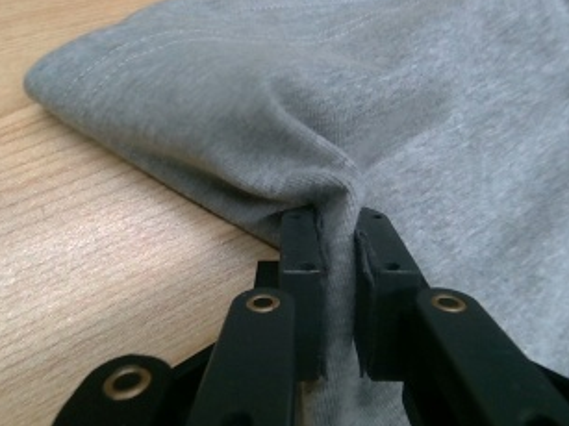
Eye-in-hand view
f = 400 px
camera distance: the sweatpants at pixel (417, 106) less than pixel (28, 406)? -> Nope
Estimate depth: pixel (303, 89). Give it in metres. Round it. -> 0.09
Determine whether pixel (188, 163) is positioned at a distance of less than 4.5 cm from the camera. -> Nope
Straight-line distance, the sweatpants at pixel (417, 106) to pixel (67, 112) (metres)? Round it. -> 0.09
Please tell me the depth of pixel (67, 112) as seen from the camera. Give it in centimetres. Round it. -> 9
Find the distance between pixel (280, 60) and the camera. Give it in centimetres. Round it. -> 10
